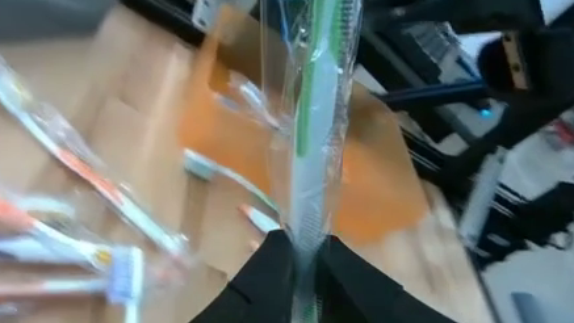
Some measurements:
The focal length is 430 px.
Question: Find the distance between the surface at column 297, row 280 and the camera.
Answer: 9.6 centimetres

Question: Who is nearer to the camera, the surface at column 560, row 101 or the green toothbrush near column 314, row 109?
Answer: the green toothbrush near column 314, row 109

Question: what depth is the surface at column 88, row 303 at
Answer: 23.4 centimetres

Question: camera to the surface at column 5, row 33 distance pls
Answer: 31.0 centimetres

